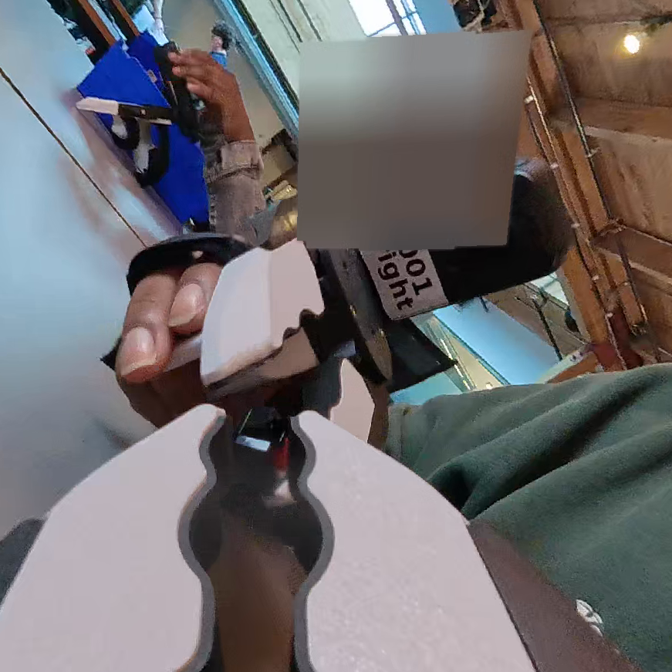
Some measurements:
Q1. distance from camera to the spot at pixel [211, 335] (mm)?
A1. 167 mm

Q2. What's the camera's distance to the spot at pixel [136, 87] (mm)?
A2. 1020 mm

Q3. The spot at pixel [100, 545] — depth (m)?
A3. 0.081 m

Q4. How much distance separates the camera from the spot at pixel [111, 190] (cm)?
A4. 73.0 cm

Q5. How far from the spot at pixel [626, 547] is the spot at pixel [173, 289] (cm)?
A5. 24.8 cm

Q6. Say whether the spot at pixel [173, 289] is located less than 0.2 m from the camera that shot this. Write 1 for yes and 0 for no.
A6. 0

